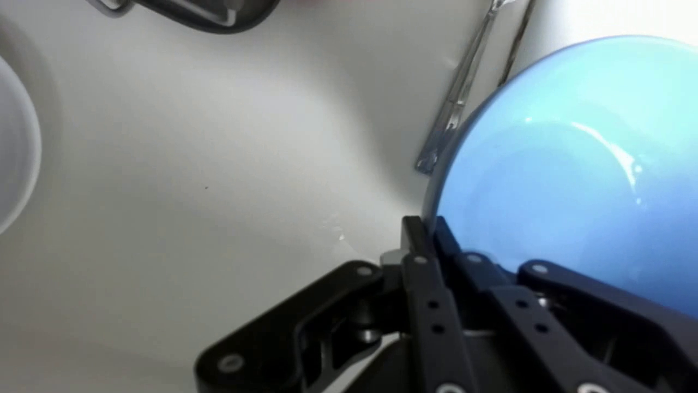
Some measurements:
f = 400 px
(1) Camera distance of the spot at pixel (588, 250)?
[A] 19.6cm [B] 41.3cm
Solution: A
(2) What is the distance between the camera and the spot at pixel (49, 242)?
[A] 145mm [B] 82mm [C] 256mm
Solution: C
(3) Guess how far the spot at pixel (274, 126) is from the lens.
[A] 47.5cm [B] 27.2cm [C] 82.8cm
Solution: B
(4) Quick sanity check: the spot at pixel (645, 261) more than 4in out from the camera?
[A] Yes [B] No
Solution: A
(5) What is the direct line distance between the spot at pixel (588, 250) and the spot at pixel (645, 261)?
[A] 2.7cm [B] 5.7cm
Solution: A
